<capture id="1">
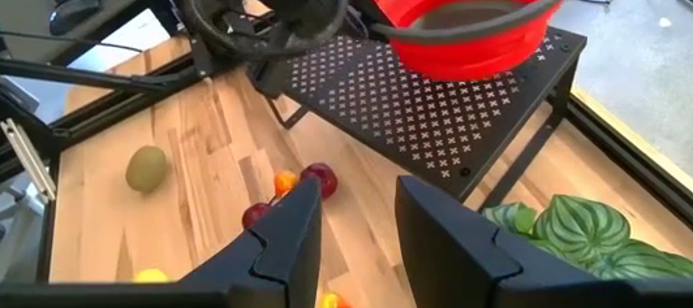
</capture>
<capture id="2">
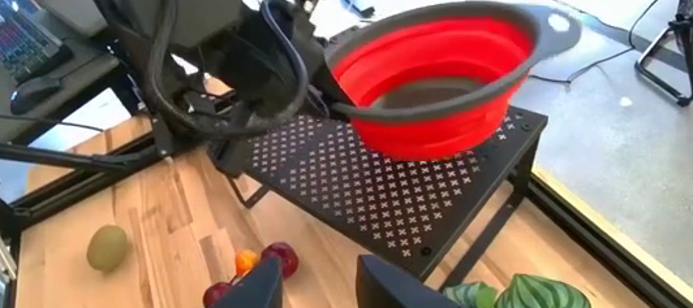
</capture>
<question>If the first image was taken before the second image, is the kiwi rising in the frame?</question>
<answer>no</answer>
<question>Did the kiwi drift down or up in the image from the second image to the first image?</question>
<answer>up</answer>
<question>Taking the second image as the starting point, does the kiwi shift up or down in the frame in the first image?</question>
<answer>up</answer>
